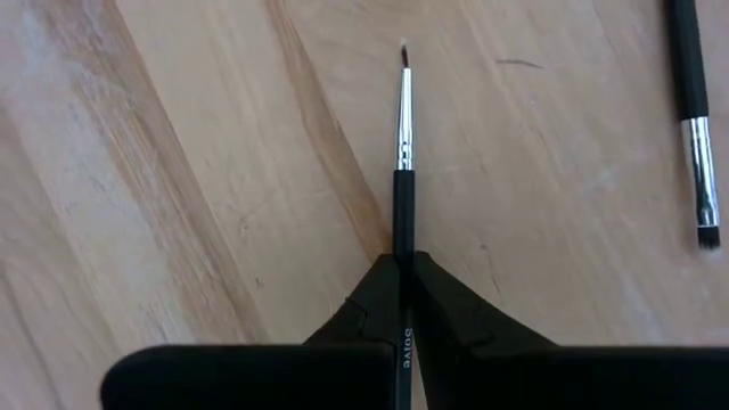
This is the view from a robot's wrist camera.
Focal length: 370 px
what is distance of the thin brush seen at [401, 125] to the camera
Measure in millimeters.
64

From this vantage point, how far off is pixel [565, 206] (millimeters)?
67

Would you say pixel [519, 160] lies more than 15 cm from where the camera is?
Nope

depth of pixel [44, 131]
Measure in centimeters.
6.1

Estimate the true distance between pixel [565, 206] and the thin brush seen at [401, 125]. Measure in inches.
1.3

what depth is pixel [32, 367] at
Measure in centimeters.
6.7

